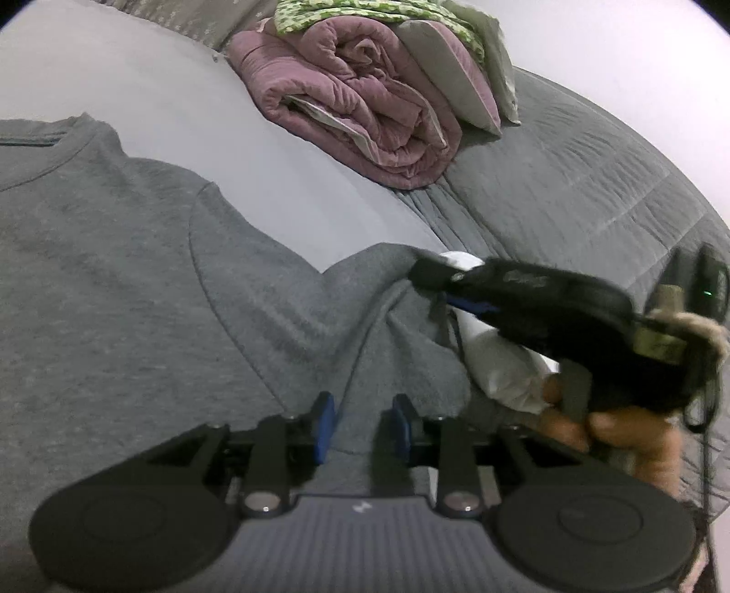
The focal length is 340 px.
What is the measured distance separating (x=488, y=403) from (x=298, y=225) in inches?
8.15

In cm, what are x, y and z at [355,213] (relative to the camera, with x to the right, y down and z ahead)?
(-0.7, -13.9, 42.4)

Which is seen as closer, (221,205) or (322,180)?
(221,205)

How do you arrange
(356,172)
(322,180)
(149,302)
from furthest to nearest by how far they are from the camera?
(356,172)
(322,180)
(149,302)

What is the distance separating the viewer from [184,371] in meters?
0.104

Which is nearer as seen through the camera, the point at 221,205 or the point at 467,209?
the point at 221,205

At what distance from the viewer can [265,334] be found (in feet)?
0.485

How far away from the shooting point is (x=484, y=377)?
0.228 meters

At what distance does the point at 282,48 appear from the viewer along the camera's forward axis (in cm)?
51.9

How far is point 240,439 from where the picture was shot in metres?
0.090

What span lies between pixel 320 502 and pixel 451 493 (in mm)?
27

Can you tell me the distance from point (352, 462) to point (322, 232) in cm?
21.7

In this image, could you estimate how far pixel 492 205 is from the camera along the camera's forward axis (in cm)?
71.4

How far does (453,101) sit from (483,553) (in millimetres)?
849

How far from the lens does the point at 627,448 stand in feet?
0.408

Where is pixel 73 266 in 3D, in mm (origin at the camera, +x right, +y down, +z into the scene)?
(-105, -20, 91)

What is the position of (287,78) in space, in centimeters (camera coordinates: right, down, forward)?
(-12.7, -42.1, 47.1)

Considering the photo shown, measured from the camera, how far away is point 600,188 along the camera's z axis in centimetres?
60.9

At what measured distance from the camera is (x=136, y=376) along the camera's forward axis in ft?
0.295

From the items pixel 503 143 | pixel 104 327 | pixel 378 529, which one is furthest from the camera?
pixel 503 143

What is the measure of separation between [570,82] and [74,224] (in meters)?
1.198

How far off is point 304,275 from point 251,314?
61mm

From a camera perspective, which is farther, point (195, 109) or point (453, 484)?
point (195, 109)
